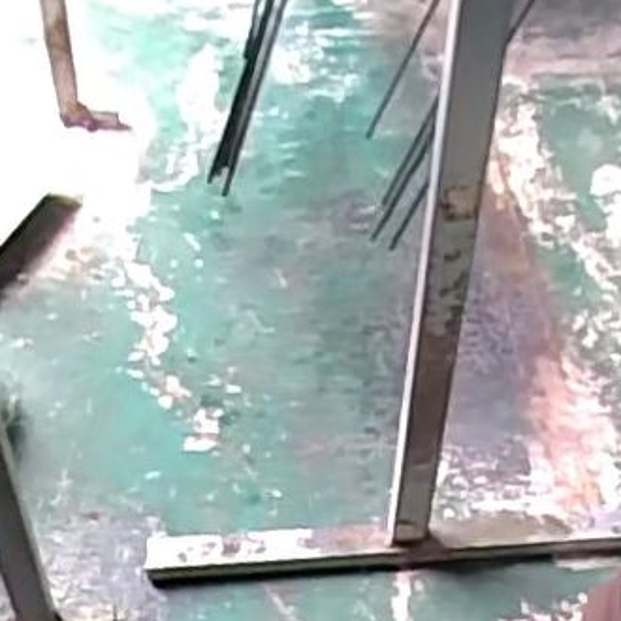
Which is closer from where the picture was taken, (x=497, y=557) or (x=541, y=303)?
(x=497, y=557)

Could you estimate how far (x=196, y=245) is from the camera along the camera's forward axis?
7.406ft

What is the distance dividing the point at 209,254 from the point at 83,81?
0.626m

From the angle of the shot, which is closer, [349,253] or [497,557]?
[497,557]

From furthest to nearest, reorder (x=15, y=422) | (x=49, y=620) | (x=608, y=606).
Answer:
(x=15, y=422)
(x=49, y=620)
(x=608, y=606)

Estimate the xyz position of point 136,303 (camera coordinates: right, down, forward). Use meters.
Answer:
(-0.326, -0.011, 2.182)

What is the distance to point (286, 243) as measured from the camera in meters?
2.280

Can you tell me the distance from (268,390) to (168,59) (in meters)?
1.093

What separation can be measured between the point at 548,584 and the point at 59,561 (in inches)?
28.96

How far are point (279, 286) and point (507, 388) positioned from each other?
467 millimetres

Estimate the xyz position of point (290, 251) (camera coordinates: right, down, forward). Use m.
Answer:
(-0.038, -0.113, 2.241)

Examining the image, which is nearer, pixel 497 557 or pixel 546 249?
pixel 497 557

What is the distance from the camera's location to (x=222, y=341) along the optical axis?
2114 millimetres

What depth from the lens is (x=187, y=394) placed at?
2.007m

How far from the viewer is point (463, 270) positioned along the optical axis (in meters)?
1.324

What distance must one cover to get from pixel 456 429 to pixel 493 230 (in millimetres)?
466

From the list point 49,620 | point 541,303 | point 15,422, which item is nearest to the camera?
point 49,620

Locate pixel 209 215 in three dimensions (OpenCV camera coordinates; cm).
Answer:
(-20.1, -18.9, 234.0)

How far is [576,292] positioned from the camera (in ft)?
7.133

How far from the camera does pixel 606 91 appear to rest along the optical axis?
8.388 feet

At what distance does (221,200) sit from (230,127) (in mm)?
309

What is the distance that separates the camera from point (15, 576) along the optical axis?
5.195 ft

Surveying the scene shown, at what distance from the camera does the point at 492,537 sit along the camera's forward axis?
1756 millimetres
